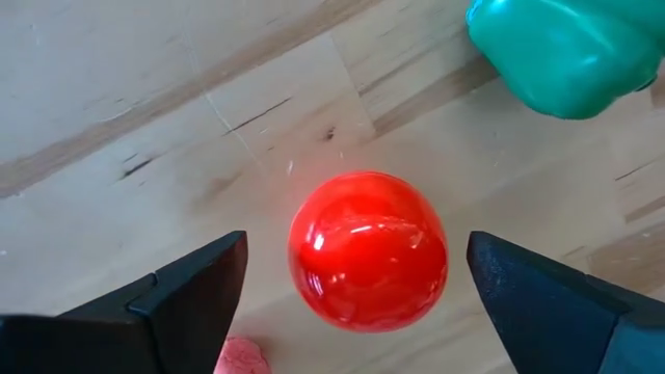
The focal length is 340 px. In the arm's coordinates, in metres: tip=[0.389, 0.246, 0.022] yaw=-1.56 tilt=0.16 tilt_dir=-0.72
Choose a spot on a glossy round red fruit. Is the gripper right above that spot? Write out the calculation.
Glossy round red fruit: at (369, 249)
Where the gripper would land: (366, 248)
Gap right in the image ≈ 0.000 m
Gap up in the image ≈ 0.004 m
Image right, in the arm's axes = (cos(yaw), sin(yaw)) = (cos(-1.56), sin(-1.56)) = (0.011, -1.000)
Image up, in the arm's axes = (-sin(yaw), cos(yaw)) = (1.000, 0.011)
Move = gap right × image right + gap up × image up = 0.000 × (0.011, -1.000) + 0.004 × (1.000, 0.011) = (0.004, 0.000) m
Target = tip + move = (0.389, 0.246) + (0.004, 0.000) = (0.393, 0.246) m
Length of the move = √(0.004² + 0.000²) = 0.004 m
Lined up (within 0.02 m)? 0.004 < 0.02, so yes
